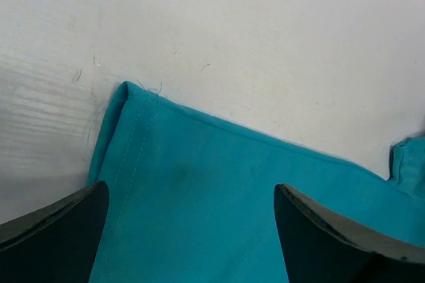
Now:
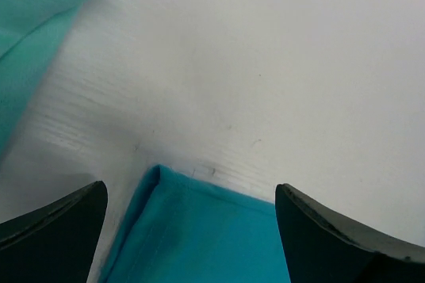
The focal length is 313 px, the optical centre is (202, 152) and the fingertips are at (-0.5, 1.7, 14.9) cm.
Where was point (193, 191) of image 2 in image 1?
[163, 106]
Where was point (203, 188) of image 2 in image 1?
[173, 105]
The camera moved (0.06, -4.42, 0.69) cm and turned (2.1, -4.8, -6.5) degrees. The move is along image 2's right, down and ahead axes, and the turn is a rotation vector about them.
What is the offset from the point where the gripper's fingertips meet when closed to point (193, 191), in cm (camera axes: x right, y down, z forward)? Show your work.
Same point in image 1: (163, 106)
Lens distortion: small
With the camera's turn undone = (163, 106) rotated by (-2.1, 4.8, 6.5) degrees = (194, 115)
Shift in y = 115 - 191 = -76 px
Pixels from centre = 115 - 152 = -37 px
Depth = (focal length * move down - pixels from centre * move ahead) / shift = (313 * (-4.42) - (-37) * 0.69) / (-76) = (-1383.46 - (-25.53)) / (-76) = -1357.93 / (-76) = 17.9 cm
Right of the camera = (x - centre x) * depth / focal length = (193 - 202) * 17.9 / 313 = -0.5 cm
Down from the camera = (y - centre y) * depth / focal length = (191 - 152) * 17.9 / 313 = 2.2 cm
From the fingertips = (right, down, depth) - fingertips = (-0.5, 2.2, 17.9) - (-0.5, 1.7, 14.9) = (0.0, 0.5, 3.0) cm
Between the fingers? no
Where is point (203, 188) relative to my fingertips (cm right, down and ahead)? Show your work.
Same point in image 1: (173, 105)
Lens distortion: small
With the camera's turn undone = (173, 105) rotated by (-2.1, 4.8, 6.5) degrees = (204, 115)
Shift in y = 115 - 188 = -73 px
Pixels from centre = 115 - 152 = -37 px
Depth = (focal length * move down - pixels from centre * move ahead) / shift = (313 * (-4.42) - (-37) * 0.69) / (-73) = (-1383.46 - (-25.53)) / (-73) = -1357.93 / (-73) = 18.6 cm
Right of the camera = (x - centre x) * depth / focal length = (203 - 202) * 18.6 / 313 = 0.1 cm
Down from the camera = (y - centre y) * depth / focal length = (188 - 152) * 18.6 / 313 = 2.1 cm
From the fingertips = (right, down, depth) - fingertips = (0.1, 2.1, 18.6) - (-0.5, 1.7, 14.9) = (0.6, 0.4, 3.7) cm
Between the fingers? no
